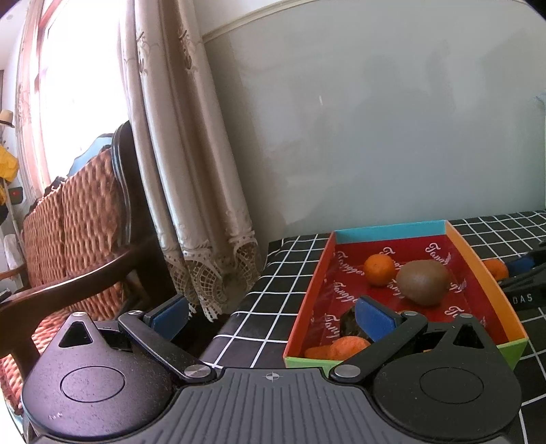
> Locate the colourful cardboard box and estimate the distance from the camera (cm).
[474, 260], 20.0 cm
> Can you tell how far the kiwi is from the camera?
22.0 cm.
